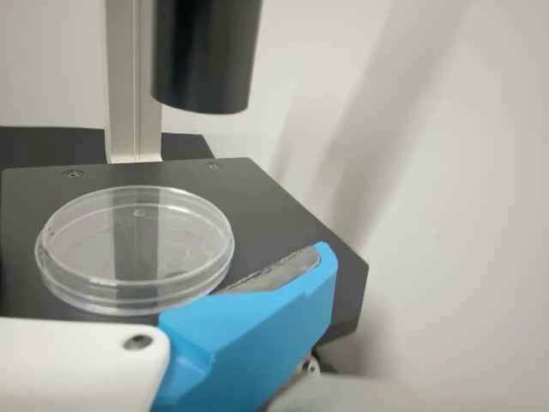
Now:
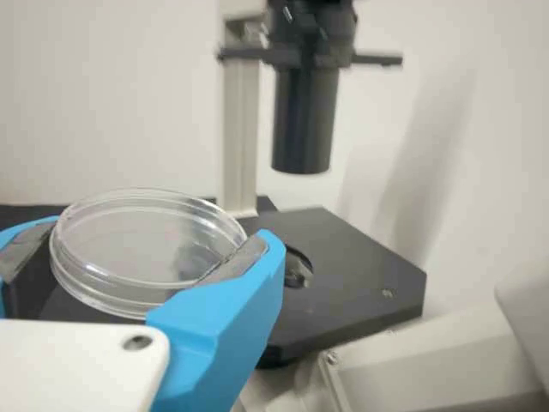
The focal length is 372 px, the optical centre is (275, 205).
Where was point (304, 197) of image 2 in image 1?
[237, 148]
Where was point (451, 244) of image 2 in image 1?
[399, 227]
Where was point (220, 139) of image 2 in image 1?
[104, 49]
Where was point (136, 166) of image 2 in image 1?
[31, 84]
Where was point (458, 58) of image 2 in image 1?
out of view
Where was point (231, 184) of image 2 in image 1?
[121, 120]
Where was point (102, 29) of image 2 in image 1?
out of view
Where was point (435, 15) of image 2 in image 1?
out of view
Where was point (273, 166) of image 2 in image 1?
[156, 98]
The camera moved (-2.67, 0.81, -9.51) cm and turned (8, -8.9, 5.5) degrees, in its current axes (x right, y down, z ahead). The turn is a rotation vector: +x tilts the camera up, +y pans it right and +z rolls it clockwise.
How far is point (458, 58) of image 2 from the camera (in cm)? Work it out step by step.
In image 1: out of view, so can't triangulate
Depth ~ 34.9 cm
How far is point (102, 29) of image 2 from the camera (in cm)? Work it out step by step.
In image 1: out of view, so can't triangulate
Depth ~ 78.5 cm
